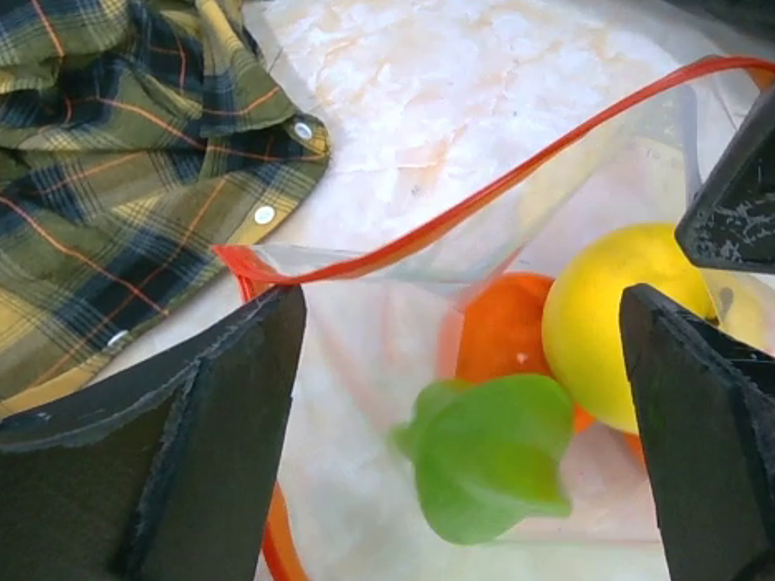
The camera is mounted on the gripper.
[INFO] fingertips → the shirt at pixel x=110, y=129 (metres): 0.324
